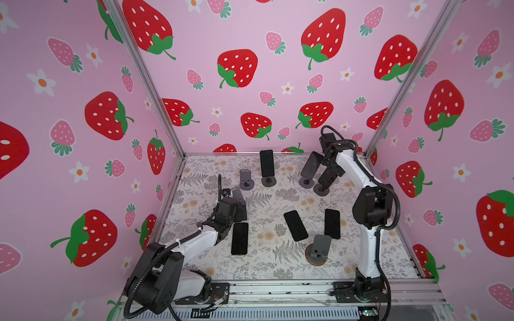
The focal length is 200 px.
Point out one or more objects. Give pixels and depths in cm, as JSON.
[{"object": "black smartphone front stand", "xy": [298, 231], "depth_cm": 90.7}, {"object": "grey stand", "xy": [318, 188], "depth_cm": 107.0}, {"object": "black smartphone", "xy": [267, 158], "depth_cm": 101.6}, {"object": "grey stand", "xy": [304, 182], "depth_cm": 110.0}, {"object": "grey stand wooden base", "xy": [316, 253], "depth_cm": 79.4}, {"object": "dark grey stand", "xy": [268, 181], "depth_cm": 110.0}]
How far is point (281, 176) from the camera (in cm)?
112.3
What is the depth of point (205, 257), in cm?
84.5
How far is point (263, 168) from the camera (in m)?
1.031
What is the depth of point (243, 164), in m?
1.182
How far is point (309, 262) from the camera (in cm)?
83.1
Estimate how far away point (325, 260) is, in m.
0.830
